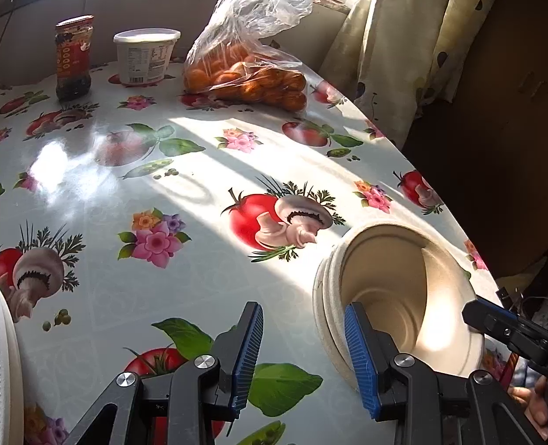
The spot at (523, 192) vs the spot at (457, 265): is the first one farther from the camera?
Yes.
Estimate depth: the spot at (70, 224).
18.3 centimeters.
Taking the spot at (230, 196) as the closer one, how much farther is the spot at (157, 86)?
13.6 centimeters.
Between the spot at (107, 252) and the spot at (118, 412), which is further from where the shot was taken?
The spot at (107, 252).
